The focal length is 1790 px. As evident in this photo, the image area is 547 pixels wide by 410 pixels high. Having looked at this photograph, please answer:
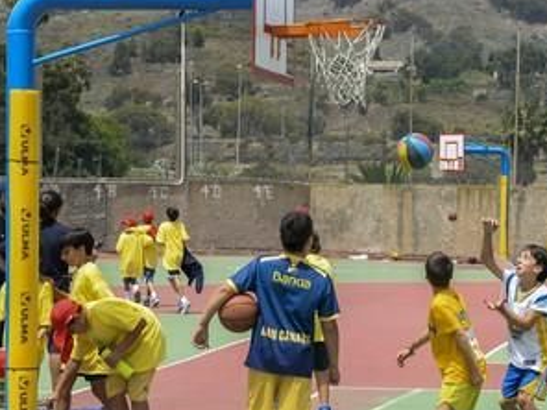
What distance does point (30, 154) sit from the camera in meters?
13.1

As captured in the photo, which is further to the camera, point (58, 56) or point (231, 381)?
point (231, 381)

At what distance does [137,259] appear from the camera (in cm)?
3065

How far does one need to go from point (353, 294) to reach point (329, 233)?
21.7 m

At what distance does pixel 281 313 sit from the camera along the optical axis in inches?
472

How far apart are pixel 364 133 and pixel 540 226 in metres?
22.0

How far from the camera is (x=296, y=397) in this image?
39.1 feet

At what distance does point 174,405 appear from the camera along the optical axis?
17.7 meters

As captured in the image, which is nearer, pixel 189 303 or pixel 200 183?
pixel 189 303

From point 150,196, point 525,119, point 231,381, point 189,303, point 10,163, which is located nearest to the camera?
point 10,163

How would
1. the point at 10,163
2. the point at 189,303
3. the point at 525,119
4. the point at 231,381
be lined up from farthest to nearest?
1. the point at 525,119
2. the point at 189,303
3. the point at 231,381
4. the point at 10,163

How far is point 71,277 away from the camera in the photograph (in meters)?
15.0

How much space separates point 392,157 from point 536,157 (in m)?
7.54

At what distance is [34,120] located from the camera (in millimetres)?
13135

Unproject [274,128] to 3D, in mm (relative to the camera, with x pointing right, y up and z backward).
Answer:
(43, 3399, -79463)

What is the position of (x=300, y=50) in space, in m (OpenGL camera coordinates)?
(0.28, 1.59, -18.48)

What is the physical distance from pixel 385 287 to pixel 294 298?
29.6m

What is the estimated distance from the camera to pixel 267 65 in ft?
47.3

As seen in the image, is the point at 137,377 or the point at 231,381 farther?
the point at 231,381

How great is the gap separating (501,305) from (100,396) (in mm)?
3113

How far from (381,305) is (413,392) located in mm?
15548

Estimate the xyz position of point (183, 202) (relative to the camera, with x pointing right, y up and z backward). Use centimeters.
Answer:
(-287, 9, -5758)

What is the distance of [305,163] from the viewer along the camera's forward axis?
64955 millimetres
